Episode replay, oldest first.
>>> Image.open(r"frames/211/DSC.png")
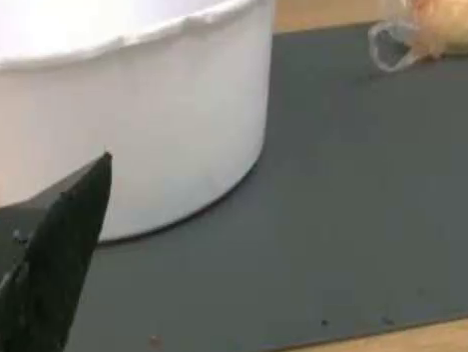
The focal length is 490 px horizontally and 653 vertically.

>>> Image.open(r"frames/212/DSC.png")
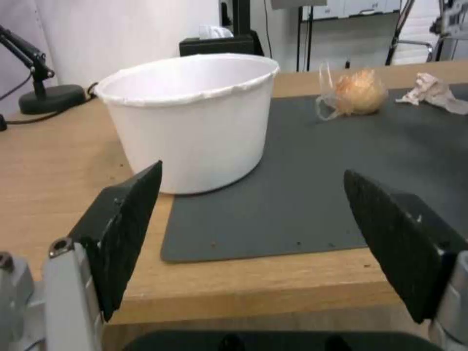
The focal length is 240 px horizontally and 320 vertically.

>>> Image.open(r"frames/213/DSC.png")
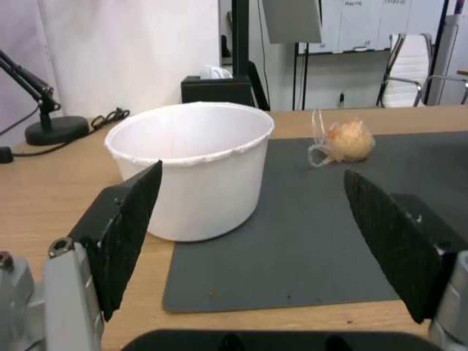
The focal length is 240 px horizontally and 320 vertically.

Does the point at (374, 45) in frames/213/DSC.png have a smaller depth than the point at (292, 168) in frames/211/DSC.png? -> no
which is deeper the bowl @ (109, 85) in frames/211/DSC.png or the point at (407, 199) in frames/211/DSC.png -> the point at (407, 199) in frames/211/DSC.png
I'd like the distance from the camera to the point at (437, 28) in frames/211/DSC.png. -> approximately 435 millimetres
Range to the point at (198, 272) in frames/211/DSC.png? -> approximately 251 millimetres
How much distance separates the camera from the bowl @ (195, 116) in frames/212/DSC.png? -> approximately 223 millimetres
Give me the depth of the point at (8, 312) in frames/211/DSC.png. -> approximately 80 millimetres
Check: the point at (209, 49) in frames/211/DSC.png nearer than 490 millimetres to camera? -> yes
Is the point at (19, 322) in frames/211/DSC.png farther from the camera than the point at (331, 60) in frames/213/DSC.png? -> no
